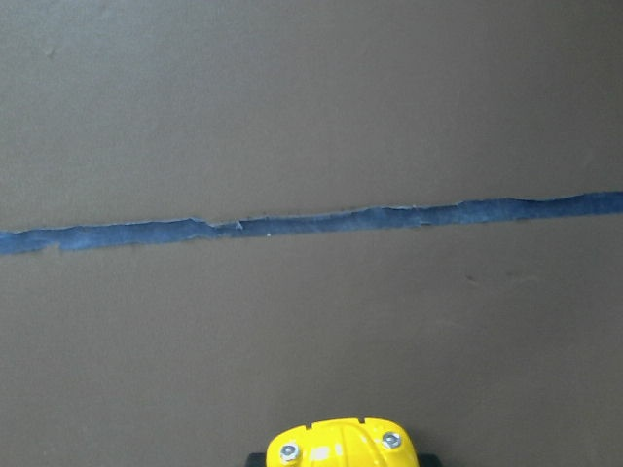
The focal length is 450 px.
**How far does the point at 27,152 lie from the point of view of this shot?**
approximately 7.0 in

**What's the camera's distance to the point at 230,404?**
approximately 6.4 in

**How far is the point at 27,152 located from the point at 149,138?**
approximately 1.9 in

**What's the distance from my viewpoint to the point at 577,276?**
approximately 7.2 in

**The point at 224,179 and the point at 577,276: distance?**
approximately 5.8 in

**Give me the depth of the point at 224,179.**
approximately 7.1 in

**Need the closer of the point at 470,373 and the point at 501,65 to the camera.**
the point at 470,373

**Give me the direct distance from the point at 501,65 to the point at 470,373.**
approximately 5.3 in

